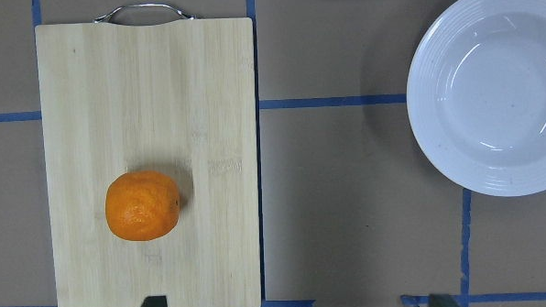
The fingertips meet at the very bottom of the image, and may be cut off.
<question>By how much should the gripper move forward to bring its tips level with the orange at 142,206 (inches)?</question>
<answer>10 inches</answer>
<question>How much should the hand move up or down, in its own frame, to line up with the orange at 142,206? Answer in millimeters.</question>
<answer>Down by 23 millimeters</answer>
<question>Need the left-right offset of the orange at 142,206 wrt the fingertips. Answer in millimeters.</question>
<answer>Left by 131 millimeters</answer>
